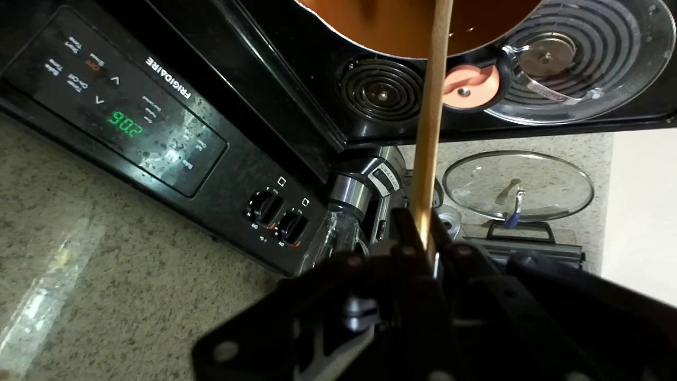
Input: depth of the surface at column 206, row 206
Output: roughly 55.3 cm
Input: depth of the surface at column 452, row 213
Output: roughly 109.4 cm
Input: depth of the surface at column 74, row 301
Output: roughly 51.2 cm
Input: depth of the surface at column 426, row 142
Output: roughly 16.3 cm
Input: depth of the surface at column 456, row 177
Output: roughly 93.8 cm
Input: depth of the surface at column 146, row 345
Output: roughly 59.7 cm
